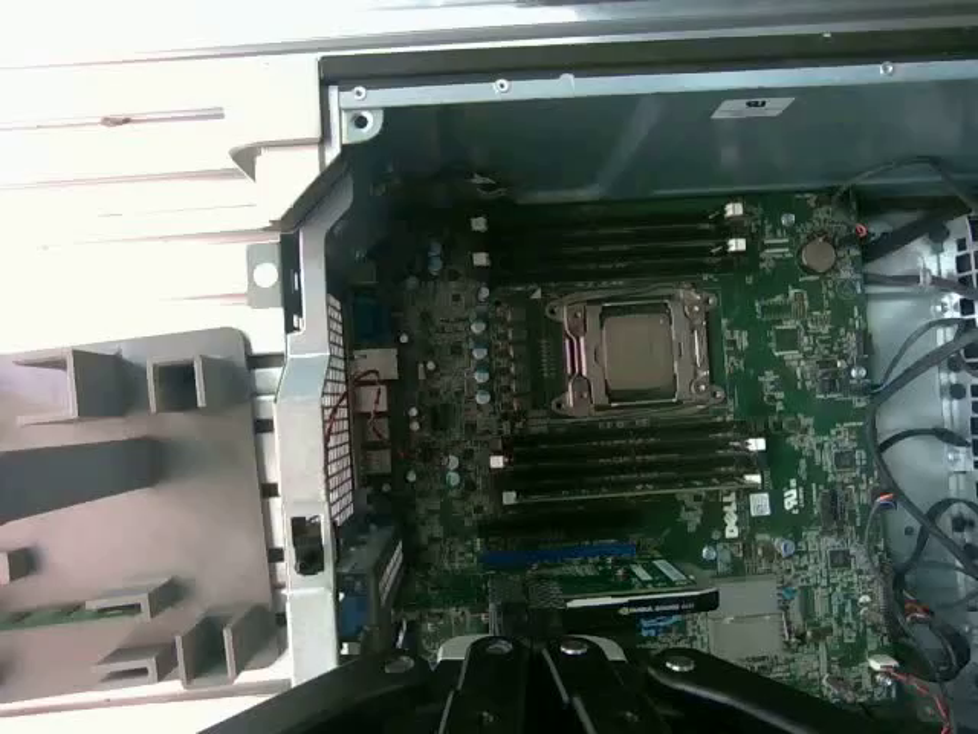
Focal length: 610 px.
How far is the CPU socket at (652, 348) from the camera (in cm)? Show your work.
Physical size ≈ 8.3 cm
Edge pixels: (566, 356), (706, 344)
Size in pixels = sqrt((706 - 566)^2 + (356 - 344)^2) = 141 px
Distance from the camera = focal length * physical size / size in pixels = 610 * 8.3 / 141 = 35.9 cm
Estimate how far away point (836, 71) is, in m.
0.215
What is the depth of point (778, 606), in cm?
35.2
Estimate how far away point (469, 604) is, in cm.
34.8
